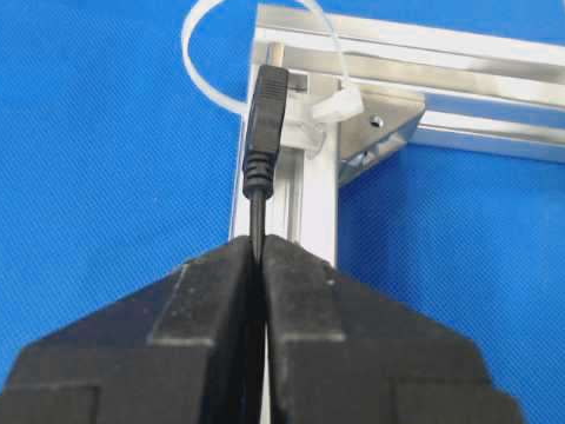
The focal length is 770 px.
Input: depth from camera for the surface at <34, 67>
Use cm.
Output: ~27.0 cm.
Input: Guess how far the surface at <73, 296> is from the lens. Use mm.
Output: ~225 mm.
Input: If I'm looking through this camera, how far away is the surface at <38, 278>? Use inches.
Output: ~8.9 in.
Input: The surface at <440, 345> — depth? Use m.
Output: ~0.091 m.
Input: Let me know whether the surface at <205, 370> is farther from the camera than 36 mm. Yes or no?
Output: Yes.
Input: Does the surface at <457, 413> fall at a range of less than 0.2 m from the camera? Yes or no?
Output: Yes.
